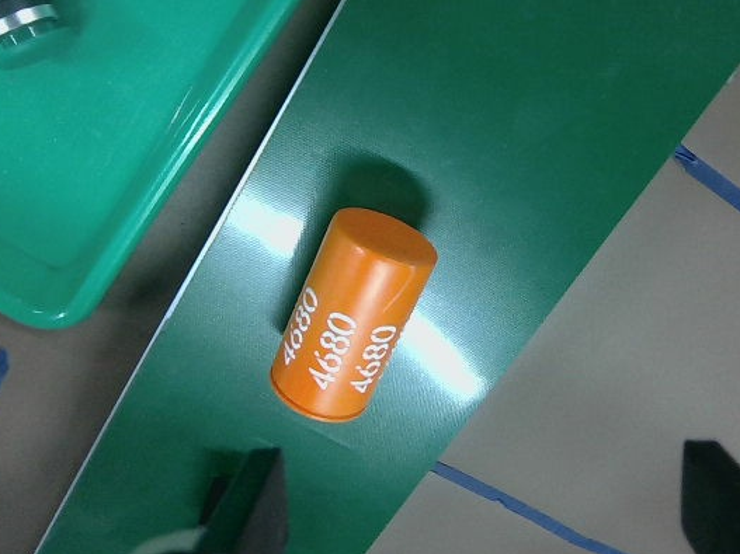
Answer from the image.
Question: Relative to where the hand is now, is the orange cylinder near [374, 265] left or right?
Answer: left

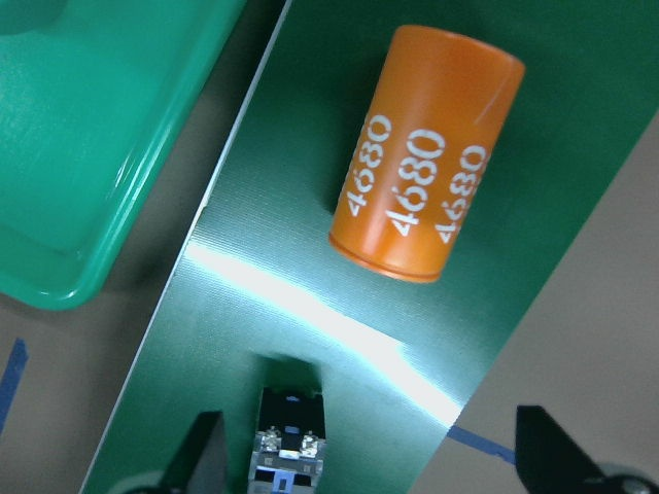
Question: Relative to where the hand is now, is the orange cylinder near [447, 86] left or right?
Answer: right

